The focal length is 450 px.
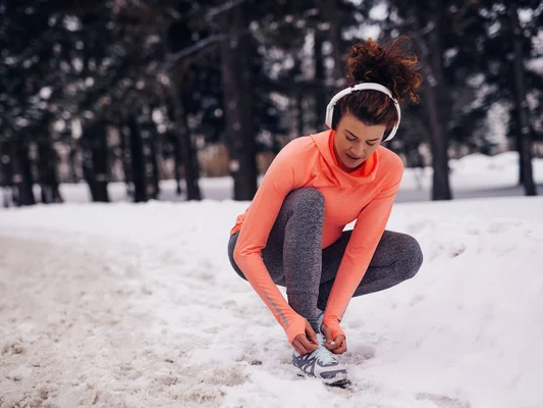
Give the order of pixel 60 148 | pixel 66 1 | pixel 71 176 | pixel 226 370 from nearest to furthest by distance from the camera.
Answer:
pixel 226 370, pixel 66 1, pixel 60 148, pixel 71 176

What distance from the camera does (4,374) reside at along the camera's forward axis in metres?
2.19

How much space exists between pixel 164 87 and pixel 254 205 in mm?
10842

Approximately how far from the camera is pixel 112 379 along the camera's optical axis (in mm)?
2096

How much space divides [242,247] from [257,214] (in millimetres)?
167

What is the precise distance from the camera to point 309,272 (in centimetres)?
207

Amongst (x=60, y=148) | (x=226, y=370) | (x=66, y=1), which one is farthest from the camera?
(x=60, y=148)

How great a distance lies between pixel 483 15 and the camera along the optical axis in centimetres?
1030

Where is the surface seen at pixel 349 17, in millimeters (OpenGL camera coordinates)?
(2144, 5088, -12295)

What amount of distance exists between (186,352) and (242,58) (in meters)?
8.73

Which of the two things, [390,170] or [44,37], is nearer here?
[390,170]

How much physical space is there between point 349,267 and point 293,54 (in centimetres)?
1748

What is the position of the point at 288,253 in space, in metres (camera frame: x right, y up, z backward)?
(0.08, -0.23, -2.10)

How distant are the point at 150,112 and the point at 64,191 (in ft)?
53.8

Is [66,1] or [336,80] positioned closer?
[336,80]

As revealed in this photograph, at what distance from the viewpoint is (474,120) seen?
1711 centimetres

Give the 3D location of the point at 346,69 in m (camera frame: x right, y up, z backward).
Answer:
(0.36, 0.63, -2.12)

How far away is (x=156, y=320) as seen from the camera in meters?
2.99

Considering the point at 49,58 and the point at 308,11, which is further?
the point at 49,58

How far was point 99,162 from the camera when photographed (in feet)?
52.9

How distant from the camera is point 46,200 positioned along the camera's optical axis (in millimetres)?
20513

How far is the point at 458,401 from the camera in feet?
5.99

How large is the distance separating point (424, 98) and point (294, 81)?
3.46m
